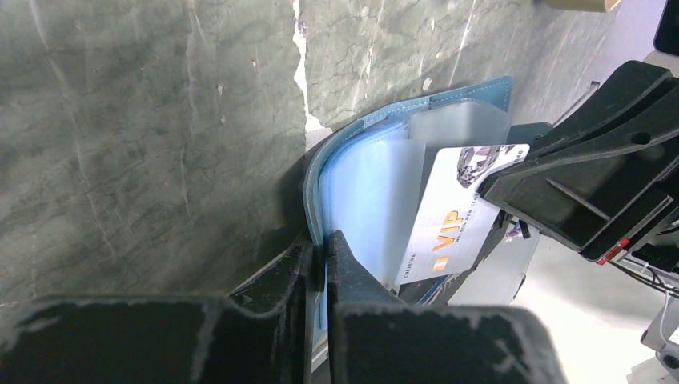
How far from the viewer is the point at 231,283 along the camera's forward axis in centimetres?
13.4

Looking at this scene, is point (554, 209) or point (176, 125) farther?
point (554, 209)

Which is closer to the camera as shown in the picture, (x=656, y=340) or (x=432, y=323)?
(x=432, y=323)

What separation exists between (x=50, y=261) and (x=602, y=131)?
23.5 centimetres

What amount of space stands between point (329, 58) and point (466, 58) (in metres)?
0.12

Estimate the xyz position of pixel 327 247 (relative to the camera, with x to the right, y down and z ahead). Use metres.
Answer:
(-0.004, 0.020, 0.130)

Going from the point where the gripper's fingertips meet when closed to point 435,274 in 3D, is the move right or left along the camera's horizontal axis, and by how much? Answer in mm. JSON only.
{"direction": "right", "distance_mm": 62}

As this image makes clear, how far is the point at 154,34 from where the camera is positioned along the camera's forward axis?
0.08 m

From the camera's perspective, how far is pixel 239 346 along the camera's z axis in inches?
1.63

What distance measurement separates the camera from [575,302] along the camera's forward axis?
1.02 m

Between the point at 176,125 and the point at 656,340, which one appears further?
the point at 656,340

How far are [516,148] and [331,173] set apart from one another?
9.1cm

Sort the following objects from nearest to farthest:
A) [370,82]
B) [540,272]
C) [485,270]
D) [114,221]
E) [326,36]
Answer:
[114,221] < [326,36] < [370,82] < [485,270] < [540,272]

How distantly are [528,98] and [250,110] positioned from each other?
30.8 centimetres

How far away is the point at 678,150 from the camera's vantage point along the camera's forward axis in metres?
0.17

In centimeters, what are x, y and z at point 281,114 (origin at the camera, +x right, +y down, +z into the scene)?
(-2.0, -2.8, 12.1)

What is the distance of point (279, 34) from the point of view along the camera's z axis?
10.8cm

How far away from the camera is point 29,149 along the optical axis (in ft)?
0.24

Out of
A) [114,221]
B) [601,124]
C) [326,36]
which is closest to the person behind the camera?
[114,221]

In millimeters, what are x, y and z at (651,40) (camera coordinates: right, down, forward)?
(485, -239, 531)

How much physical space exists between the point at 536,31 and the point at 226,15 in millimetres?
277

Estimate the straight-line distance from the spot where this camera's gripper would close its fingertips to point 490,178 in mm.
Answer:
85

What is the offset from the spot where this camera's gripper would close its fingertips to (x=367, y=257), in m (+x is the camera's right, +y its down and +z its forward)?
(0.020, 0.014, 0.021)

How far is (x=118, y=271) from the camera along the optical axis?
99 mm

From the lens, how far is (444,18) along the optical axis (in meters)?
0.17

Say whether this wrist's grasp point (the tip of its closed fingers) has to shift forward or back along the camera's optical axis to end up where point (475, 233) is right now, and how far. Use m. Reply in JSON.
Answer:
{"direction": "forward", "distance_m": 0.040}

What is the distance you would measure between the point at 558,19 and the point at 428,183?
0.26 m
